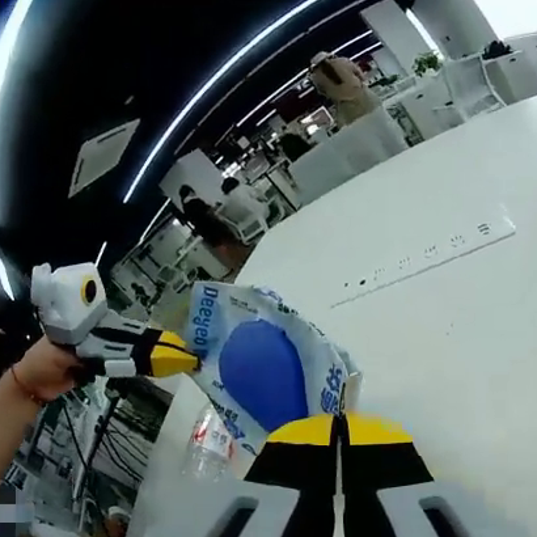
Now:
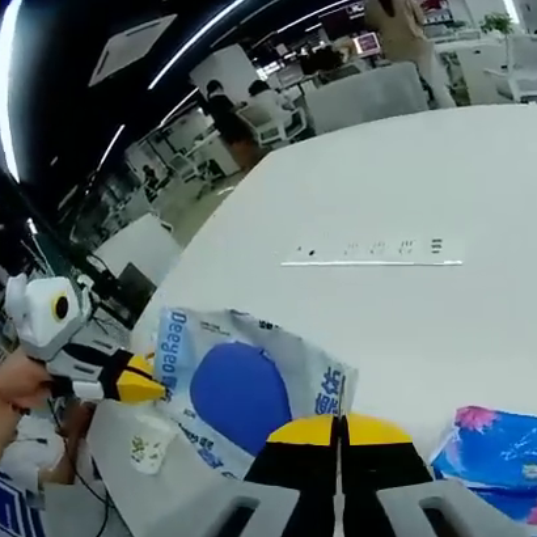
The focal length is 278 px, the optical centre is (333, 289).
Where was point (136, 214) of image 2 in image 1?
hidden
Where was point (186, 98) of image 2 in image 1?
[161, 211]
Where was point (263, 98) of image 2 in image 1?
[237, 194]
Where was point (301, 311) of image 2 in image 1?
[380, 333]
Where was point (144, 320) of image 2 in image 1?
[175, 413]
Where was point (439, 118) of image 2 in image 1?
[421, 149]
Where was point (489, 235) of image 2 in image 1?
[521, 205]
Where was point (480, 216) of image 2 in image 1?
[505, 197]
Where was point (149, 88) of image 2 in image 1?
[124, 201]
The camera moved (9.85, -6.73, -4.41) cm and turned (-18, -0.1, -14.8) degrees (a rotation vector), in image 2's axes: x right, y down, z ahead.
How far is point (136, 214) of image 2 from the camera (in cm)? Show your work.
Match in image 1: hidden, so can't triangulate
Depth by eye ≈ 228.5 cm
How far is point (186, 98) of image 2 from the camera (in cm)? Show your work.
Match in image 1: (161, 211)
Lens distortion: too large to triangulate
Depth by eye ≈ 383.6 cm
